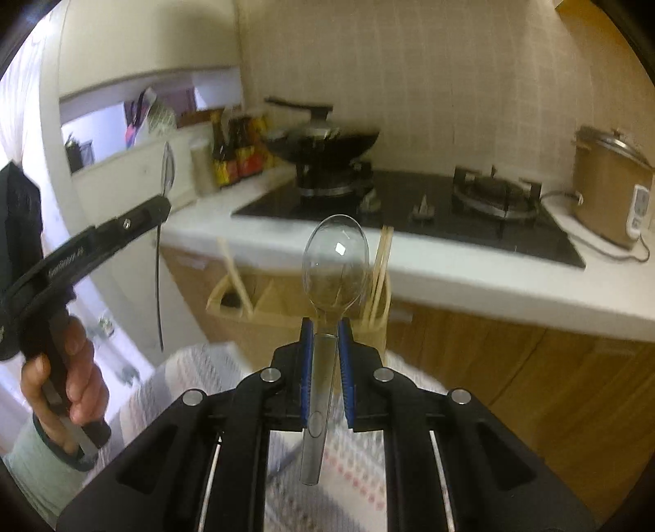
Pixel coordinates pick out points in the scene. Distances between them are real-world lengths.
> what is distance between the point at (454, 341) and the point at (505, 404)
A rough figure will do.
26 centimeters.
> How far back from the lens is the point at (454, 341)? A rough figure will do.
37 centimeters.
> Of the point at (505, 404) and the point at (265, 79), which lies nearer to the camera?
The point at (505, 404).
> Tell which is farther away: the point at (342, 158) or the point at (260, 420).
The point at (342, 158).
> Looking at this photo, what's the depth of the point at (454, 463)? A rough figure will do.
5 centimeters.
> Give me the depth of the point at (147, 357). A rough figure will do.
69 centimeters.
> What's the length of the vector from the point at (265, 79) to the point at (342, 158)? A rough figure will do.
63 centimeters.
